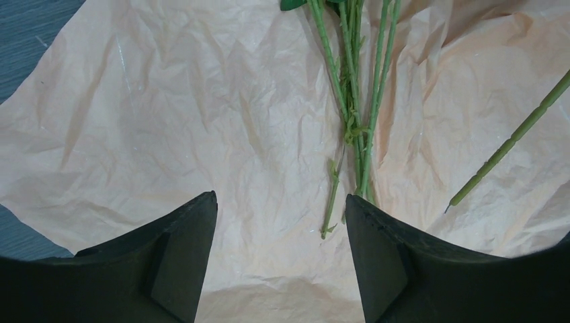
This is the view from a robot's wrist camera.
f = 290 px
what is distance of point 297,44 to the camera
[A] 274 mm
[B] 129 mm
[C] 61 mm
[A] 274 mm
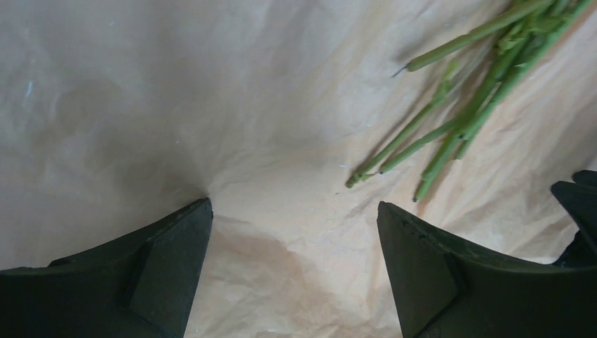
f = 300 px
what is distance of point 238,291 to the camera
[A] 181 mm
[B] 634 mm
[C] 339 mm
[A] 181 mm
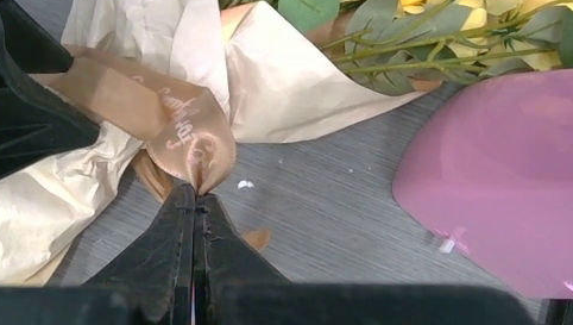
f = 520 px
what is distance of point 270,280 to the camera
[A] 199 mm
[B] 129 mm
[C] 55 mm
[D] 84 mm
[D] 84 mm
